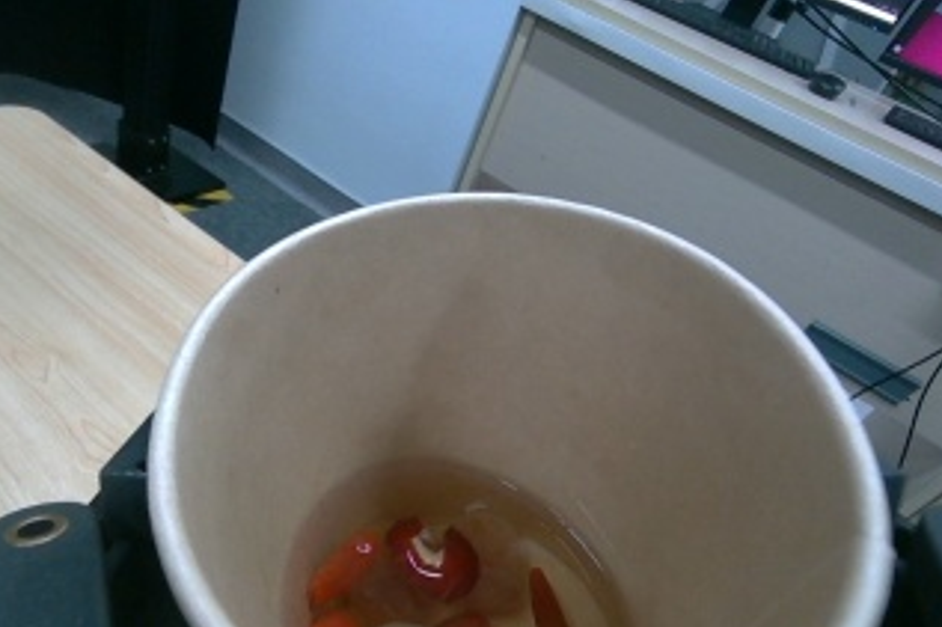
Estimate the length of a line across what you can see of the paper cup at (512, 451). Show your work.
True span ≈ 7.7 cm
Opposite edges: (150, 451), (869, 451)
Apparent span = 869 − 150 = 719 px
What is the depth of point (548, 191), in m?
1.463
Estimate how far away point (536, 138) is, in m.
1.426
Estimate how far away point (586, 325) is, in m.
0.108
